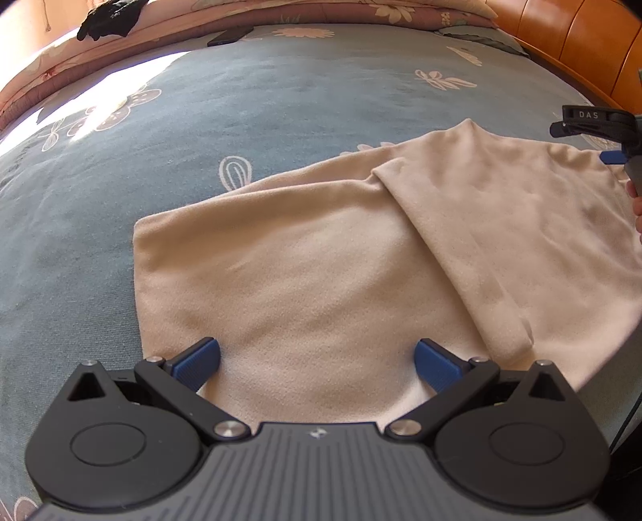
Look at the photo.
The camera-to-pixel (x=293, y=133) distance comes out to 27.0 cm.
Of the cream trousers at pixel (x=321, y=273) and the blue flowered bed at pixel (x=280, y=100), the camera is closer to the cream trousers.
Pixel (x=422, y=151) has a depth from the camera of 23.7 cm.
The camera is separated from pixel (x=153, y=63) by 46.7 cm.
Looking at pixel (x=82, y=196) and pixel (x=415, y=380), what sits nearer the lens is pixel (x=415, y=380).
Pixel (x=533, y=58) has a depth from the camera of 69.4 cm.
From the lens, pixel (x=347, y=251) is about 16.9 cm away.
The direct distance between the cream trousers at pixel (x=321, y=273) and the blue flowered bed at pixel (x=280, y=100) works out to 25.7 cm.
